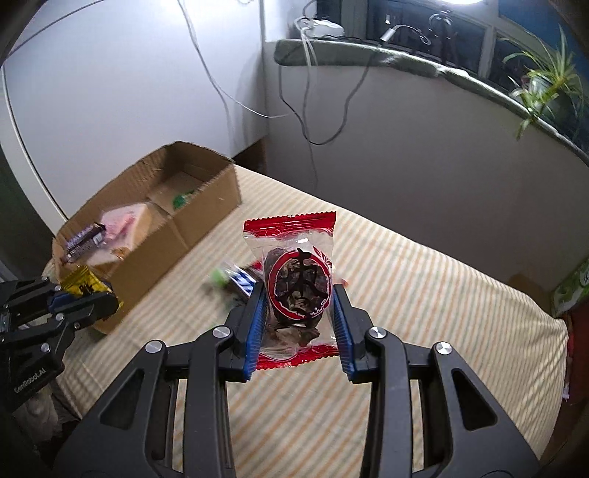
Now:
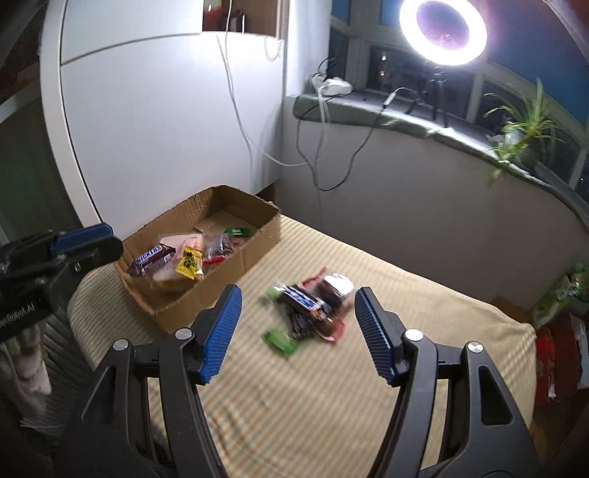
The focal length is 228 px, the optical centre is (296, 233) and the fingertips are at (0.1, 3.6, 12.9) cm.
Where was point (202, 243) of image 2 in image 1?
[144, 215]
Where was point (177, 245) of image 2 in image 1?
[113, 221]
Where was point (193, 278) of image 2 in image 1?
[117, 262]
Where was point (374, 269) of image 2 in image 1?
[371, 240]
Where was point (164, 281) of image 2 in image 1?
[95, 266]
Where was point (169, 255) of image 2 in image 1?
[101, 235]
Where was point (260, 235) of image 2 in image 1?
[200, 197]
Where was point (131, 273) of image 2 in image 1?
[64, 260]
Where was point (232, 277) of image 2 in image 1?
[168, 256]
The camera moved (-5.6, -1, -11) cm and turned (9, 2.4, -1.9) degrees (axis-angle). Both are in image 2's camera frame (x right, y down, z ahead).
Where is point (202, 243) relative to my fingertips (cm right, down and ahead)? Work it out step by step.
Same point in image 1: (144, 215)
Lens distortion: too large to triangulate
Depth by eye ≈ 34.7 cm
Right of the camera ≈ -15.1 cm
Down from the camera ≈ 1.7 cm
Offset = (right, down, depth) - fingertips = (-15.1, 1.7, 34.7) - (0.1, 3.6, 12.9) = (-15.2, -1.9, 21.8) cm
Between the fingers? no
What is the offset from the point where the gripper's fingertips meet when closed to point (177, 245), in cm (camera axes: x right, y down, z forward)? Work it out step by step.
Same point in image 1: (113, 221)
Lens distortion: too large to triangulate
Depth by eye ≈ 32.2 cm
Right of the camera ≈ -18.5 cm
Down from the camera ≈ 1.9 cm
Offset = (right, down, depth) - fingertips = (-18.5, 1.9, 32.2) - (0.1, 3.6, 12.9) = (-18.6, -1.7, 19.3) cm
Between the fingers? no
